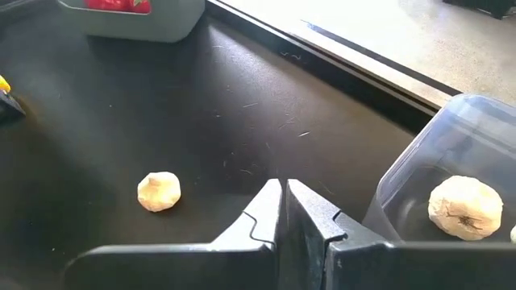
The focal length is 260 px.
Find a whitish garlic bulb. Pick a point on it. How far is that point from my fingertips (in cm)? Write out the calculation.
Where the fingertips would meet: pixel (288, 190), depth ≈ 10.9 cm
Whitish garlic bulb: pixel (158, 186), depth ≈ 22.2 cm
Ahead = object depth − fingertip depth = 22.2 − 10.9 = 11.3 cm
Right of the fingertips ≈ -9.9 cm
Down from the fingertips ≈ 1.6 cm
Distance = √(ahead² + right² + down²) = √(11.3² + (-9.9)² + 1.6²) = 15.1 cm
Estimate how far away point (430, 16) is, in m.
2.026
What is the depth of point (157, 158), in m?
0.267
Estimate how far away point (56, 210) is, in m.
0.235
